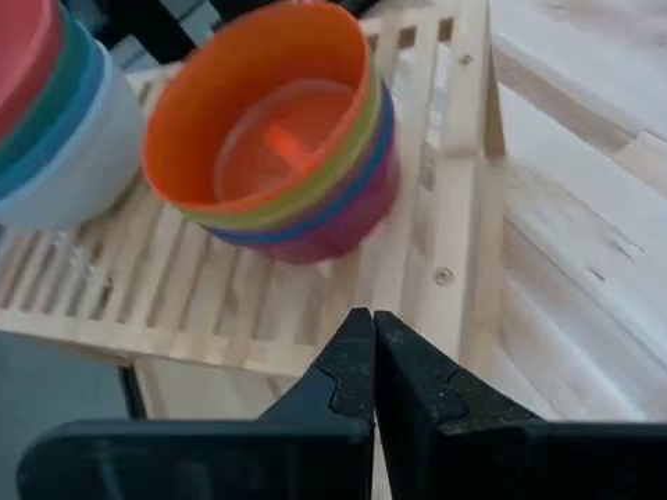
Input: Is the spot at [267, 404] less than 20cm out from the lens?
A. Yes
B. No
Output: B
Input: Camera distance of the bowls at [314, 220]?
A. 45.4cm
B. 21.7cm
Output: B
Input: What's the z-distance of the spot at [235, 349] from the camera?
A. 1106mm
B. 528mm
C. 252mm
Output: C
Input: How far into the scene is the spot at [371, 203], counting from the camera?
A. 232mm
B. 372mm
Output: A
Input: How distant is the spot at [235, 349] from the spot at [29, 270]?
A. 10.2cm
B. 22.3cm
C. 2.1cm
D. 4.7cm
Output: B
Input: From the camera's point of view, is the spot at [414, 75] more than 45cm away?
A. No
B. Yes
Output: A
